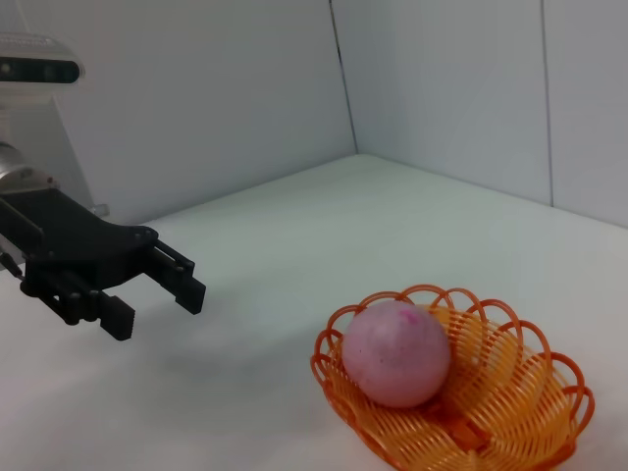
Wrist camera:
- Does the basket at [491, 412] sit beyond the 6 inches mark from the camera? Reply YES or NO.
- YES
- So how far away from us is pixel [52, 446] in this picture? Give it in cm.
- 40.7 centimeters, roughly.
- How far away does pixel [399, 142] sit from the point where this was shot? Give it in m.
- I'd say 0.814 meters.
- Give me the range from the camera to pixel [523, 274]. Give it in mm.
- 491 millimeters or so.
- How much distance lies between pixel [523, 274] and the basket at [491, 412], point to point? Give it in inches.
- Around 7.2 inches.
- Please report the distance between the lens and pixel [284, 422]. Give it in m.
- It's about 0.381 meters away.
